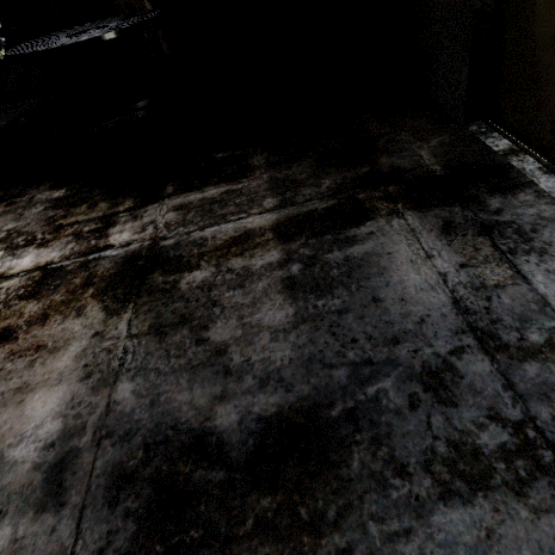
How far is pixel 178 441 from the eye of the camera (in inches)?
104

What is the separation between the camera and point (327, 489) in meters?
2.17

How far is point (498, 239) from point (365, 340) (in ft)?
5.16

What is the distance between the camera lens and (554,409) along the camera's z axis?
211 centimetres

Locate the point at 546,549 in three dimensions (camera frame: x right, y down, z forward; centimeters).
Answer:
(127, 128, 171)

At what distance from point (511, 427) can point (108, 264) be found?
4044 mm

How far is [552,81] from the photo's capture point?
3.42 metres

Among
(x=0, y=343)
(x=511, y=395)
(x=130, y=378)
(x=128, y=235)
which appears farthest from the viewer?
(x=128, y=235)

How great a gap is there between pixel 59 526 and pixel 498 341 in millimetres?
2984

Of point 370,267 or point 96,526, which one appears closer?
point 96,526

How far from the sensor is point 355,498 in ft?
6.89

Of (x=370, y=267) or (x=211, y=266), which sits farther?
(x=211, y=266)

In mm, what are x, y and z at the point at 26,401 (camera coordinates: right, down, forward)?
(-1928, 961, 3241)

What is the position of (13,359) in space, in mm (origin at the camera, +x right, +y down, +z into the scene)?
(-2277, 712, 3636)

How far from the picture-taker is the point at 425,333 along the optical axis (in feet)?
8.88

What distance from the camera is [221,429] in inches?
103

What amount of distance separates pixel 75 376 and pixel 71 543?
1261 mm

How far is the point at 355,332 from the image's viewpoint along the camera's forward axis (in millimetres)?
2882

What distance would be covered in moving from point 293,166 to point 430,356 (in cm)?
331

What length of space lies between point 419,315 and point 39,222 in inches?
203

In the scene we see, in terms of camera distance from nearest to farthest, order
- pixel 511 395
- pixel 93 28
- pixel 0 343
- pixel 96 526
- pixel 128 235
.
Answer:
pixel 511 395
pixel 96 526
pixel 0 343
pixel 128 235
pixel 93 28

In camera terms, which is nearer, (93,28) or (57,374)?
(57,374)

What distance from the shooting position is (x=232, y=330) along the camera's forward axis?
10.6ft
